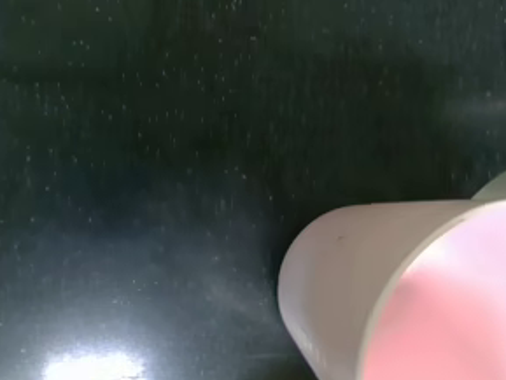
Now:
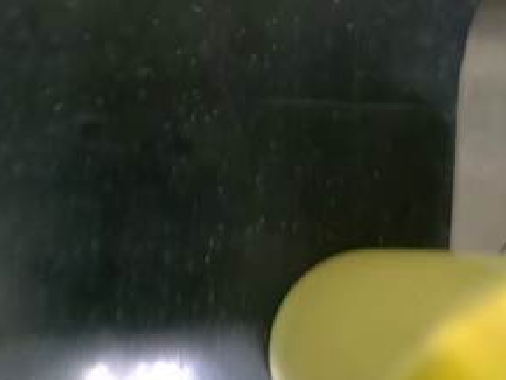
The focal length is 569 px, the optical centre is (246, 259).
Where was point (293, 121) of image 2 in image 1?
[272, 372]
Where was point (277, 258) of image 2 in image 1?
out of view
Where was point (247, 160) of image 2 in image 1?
out of view
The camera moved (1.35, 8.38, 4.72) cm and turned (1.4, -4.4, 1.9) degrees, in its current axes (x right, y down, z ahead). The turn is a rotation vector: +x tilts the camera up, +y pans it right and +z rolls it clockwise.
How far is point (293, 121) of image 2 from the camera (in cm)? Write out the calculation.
In image 1: (272, 372)
Lens distortion: small
Without the rotation = (272, 372) rotated by (-1.4, 4.4, -1.9) degrees = (320, 386)
Disparity in y = 386 - 121 = 265 px
Pixels from centre = 386 - 259 = 127 px
Depth = (focal length * move down - pixels from centre * move ahead) / disparity = (569 * 8.38 - 127 * 4.72) / 265 = (4768.22 - 599.44) / 265 = 4168.78 / 265 = 15.7 cm
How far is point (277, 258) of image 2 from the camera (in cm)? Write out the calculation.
In image 1: out of view, so can't triangulate
Estimated depth: about 16.0 cm
